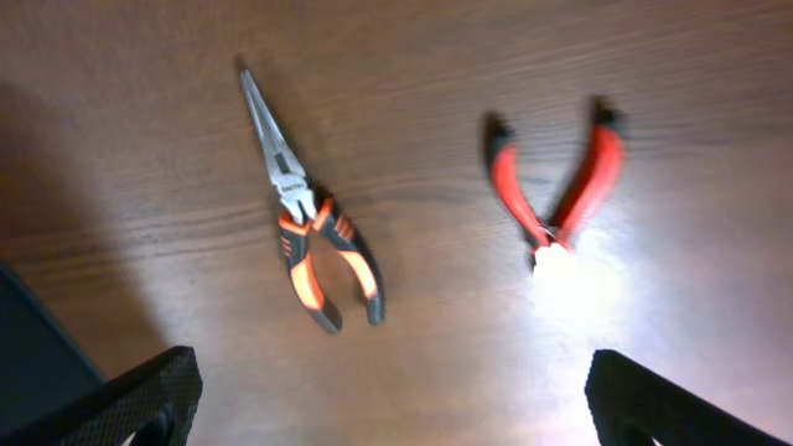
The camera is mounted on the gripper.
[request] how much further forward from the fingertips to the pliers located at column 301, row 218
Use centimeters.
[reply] 13.2 centimeters
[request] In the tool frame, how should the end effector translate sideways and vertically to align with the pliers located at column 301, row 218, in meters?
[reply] left: 0.051 meters; down: 0.020 meters
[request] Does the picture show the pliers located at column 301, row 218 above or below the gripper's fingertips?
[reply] above
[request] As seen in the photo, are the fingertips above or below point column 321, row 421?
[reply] above
